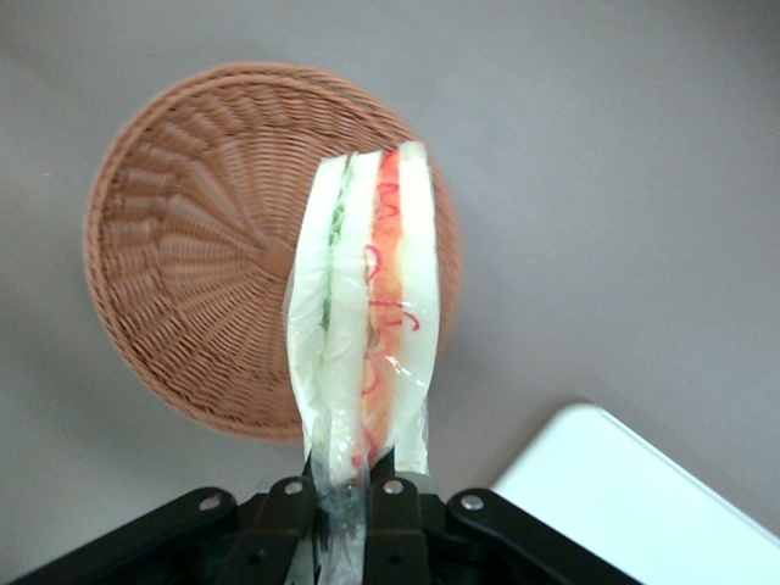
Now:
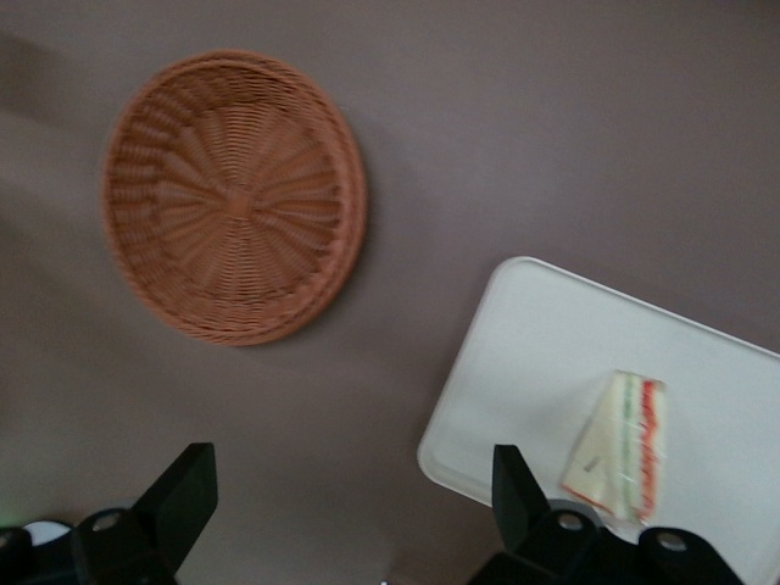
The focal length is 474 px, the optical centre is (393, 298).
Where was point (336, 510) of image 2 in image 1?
out of view
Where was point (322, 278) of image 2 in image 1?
hidden
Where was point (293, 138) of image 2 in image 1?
hidden
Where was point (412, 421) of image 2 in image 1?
hidden
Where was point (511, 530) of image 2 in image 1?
on the gripper
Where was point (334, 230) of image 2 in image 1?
hidden
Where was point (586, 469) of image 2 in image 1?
out of view
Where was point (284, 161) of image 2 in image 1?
hidden
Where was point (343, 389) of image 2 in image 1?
hidden
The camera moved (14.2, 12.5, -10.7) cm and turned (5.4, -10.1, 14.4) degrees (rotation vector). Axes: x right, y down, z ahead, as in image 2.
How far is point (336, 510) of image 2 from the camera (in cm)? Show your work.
Same point in image 1: out of view, so can't triangulate
Depth ≈ 55.4 cm
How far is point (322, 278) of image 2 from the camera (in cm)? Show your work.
Same point in image 1: hidden, so can't triangulate
Depth ≈ 47.5 cm
